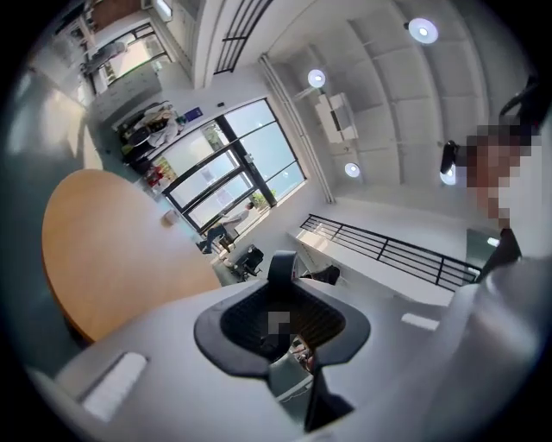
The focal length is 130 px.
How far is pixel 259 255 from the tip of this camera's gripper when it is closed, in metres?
4.27

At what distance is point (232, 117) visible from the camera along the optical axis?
3.22 m

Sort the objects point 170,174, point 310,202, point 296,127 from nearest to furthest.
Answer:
point 170,174, point 296,127, point 310,202

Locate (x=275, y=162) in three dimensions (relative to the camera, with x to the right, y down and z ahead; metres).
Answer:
(-0.071, -1.919, 4.352)

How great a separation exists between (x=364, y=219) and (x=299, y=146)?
3.36m

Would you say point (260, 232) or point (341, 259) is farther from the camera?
point (260, 232)

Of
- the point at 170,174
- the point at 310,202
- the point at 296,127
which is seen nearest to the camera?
the point at 170,174

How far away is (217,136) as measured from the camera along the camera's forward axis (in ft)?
10.45

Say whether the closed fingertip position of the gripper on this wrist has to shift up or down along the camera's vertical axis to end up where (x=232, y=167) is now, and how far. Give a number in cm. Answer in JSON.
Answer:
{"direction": "up", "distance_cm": 158.3}

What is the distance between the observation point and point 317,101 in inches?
136.76

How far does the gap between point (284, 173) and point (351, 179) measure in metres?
2.86

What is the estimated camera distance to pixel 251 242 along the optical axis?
13.823 ft

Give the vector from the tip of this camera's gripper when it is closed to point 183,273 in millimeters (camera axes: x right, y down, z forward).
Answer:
(-488, 232, 437)

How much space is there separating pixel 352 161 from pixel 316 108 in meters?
2.33

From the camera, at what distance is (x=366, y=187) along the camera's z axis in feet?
15.15

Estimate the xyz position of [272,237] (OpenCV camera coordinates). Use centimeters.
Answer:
(-16.5, 73.2, 459.8)

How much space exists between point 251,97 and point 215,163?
7.547 feet

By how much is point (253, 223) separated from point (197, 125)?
131.47 inches

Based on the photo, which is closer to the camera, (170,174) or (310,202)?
(170,174)

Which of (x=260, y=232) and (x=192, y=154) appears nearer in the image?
(x=192, y=154)

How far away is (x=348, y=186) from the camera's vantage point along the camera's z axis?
5.19 m

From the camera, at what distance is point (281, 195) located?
15.686ft

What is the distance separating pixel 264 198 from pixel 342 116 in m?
3.45

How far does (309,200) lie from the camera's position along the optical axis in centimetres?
506.5

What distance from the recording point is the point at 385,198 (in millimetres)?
3739

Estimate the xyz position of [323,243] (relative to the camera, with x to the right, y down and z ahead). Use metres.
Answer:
(1.374, 0.803, 3.771)

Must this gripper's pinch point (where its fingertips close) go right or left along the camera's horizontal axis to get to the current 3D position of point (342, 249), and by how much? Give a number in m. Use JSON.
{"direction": "right", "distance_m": 1.782}
